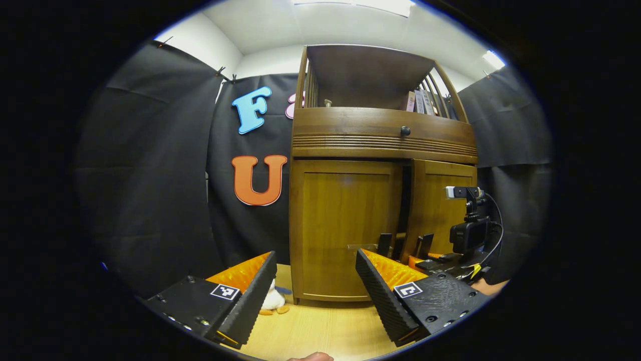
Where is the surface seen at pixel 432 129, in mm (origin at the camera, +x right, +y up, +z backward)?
(294, 155, -320)

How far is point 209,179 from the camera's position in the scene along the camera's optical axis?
71.0 cm

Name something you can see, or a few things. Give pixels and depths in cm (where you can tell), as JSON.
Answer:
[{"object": "light wooden floor", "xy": [320, 326]}, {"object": "wooden shoe cabinet", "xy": [350, 150], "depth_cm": 34.2}, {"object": "dark flat handle", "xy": [384, 244], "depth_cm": 32.0}, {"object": "round knob", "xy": [405, 131], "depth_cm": 31.7}]

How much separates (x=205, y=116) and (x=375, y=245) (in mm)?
948

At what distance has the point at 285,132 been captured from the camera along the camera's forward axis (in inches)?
31.04

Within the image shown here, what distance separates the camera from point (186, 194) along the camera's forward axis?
21.69 inches

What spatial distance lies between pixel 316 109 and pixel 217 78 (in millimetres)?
785

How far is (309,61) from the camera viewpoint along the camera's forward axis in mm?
498

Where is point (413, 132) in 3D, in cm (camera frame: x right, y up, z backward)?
(23.1, 13.8, -32.8)

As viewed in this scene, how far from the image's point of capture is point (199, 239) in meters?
0.595

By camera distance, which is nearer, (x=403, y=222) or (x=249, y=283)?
(x=249, y=283)

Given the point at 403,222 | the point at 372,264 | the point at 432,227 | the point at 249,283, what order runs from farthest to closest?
1. the point at 403,222
2. the point at 432,227
3. the point at 372,264
4. the point at 249,283

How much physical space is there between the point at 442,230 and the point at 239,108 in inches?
42.63

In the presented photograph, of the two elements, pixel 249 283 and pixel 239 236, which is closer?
pixel 249 283

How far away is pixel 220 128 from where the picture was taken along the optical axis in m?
0.707

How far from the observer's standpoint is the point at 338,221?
0.357 m

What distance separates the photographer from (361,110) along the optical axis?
347 mm

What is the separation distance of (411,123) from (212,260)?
110.5 centimetres
